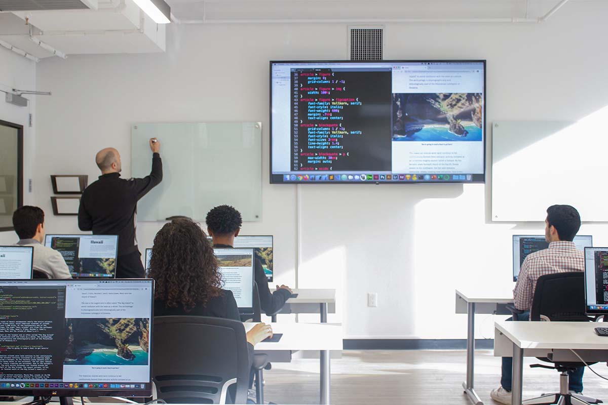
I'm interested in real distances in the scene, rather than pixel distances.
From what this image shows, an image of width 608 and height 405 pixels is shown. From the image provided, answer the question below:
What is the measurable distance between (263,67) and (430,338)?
9.68ft

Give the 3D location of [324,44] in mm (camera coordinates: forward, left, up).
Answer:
(4926, -184, 1458)

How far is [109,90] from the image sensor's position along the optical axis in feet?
16.5

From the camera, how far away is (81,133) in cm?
504

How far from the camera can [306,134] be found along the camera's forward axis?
4.80 meters

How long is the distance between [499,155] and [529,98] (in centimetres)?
61

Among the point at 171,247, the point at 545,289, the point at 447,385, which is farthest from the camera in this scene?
the point at 447,385

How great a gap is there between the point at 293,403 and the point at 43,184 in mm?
3199

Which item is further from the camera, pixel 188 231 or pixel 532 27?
pixel 532 27

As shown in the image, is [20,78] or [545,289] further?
[20,78]

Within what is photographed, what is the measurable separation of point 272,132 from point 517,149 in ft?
7.33

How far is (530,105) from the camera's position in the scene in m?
4.92

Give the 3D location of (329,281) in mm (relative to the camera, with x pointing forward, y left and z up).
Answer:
(4977, -233, -733)

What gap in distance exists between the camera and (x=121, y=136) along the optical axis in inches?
197

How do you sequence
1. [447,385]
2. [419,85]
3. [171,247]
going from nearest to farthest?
[171,247]
[447,385]
[419,85]

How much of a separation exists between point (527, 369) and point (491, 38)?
115 inches

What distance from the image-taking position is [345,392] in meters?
3.83

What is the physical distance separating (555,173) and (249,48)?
303 centimetres

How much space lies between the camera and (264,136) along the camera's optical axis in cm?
495

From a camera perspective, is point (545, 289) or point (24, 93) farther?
point (24, 93)

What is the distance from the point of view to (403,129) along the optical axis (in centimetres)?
479

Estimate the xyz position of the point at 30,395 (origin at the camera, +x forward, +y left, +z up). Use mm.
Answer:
(1652, 846, -597)

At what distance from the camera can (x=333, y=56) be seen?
491 cm
